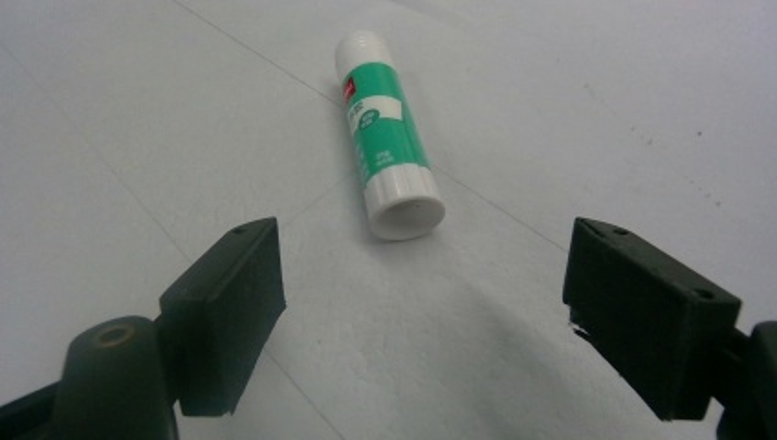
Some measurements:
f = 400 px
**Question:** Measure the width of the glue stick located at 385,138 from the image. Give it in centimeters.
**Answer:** 2.4 cm

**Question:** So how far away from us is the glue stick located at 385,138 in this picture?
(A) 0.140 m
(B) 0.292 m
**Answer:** (A)

